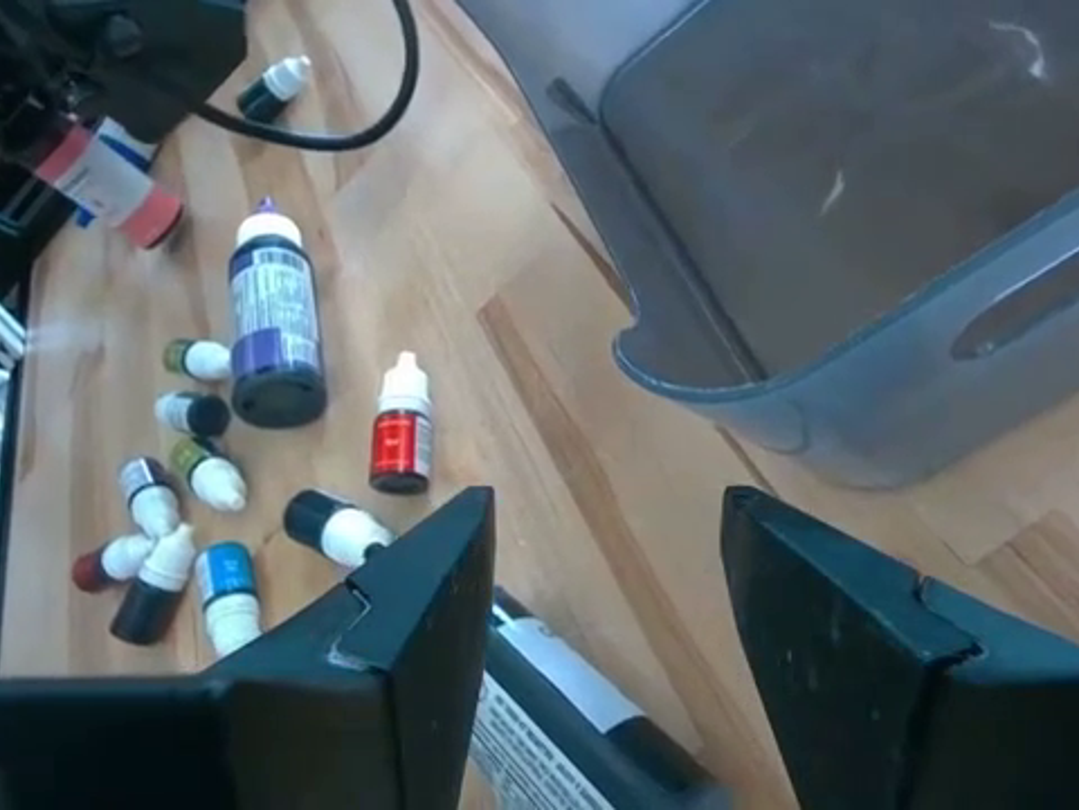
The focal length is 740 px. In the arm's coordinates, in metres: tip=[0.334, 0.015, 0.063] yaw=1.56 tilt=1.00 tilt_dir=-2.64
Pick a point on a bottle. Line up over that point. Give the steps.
Bottle: at (279, 385)
Where the gripper would land: (802, 603)
Error right in the picture ≈ -0.170 m
Error up in the picture ≈ 0.093 m
Picture right, in the arm's axes = (cos(yaw), sin(yaw)) = (cos(1.56), sin(1.56)) = (0.011, 1.000)
Picture up, in the arm's axes = (-sin(yaw), cos(yaw)) = (-1.000, 0.011)
Move = error right * picture right + error up * picture up = -0.170 * (0.011, 1.000) + 0.093 * (-1.000, 0.011) = (-0.095, -0.169) m
Target = tip + move = (0.334, 0.015) + (-0.095, -0.169) = (0.239, -0.154) m
Distance to move = sqrt((-0.095)^2 + (-0.169)^2) = 0.194 m
Lined up before moving (within 0.02 m)? 0.194 >= 0.02, so no
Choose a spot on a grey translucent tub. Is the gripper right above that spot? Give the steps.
Grey translucent tub: at (929, 199)
Where the gripper would land: (802, 603)
Error right in the picture ≈ 0.046 m
Error up in the picture ≈ 0.092 m
Picture right, in the arm's axes = (cos(yaw), sin(yaw)) = (cos(1.56), sin(1.56)) = (0.011, 1.000)
Picture up, in the arm's axes = (-sin(yaw), cos(yaw)) = (-1.000, 0.011)
Move = error right * picture right + error up * picture up = 0.046 * (0.011, 1.000) + 0.092 * (-1.000, 0.011) = (-0.091, 0.047) m
Target = tip + move = (0.334, 0.015) + (-0.091, 0.047) = (0.243, 0.062) m
Distance to move = sqrt((-0.091)^2 + 0.047^2) = 0.102 m
Lined up (within 0.02 m)? 0.102 >= 0.02, so no
